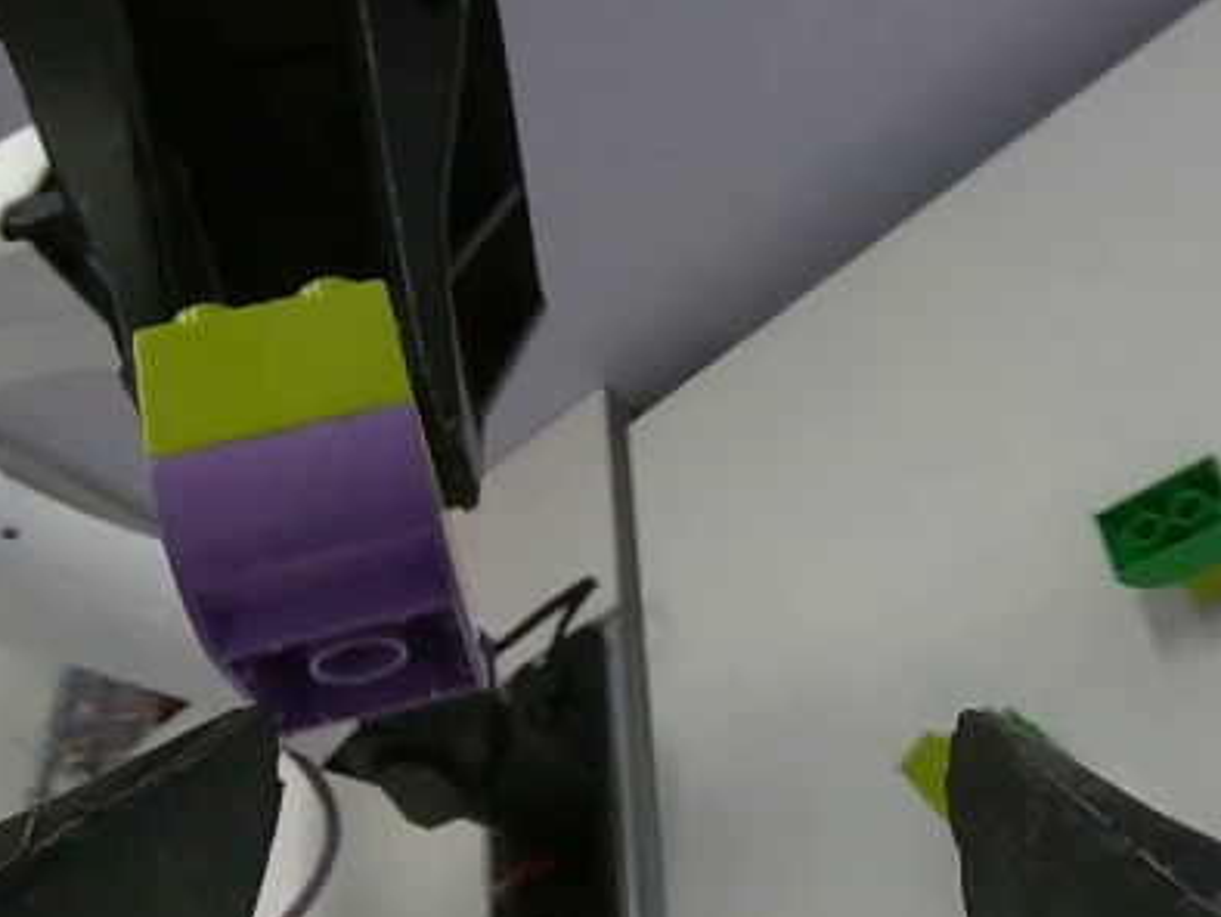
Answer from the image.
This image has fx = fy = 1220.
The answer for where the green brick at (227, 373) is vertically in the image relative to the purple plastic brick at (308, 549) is up.
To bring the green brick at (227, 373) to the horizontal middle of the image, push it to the right.
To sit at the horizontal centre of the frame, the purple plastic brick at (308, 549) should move right.
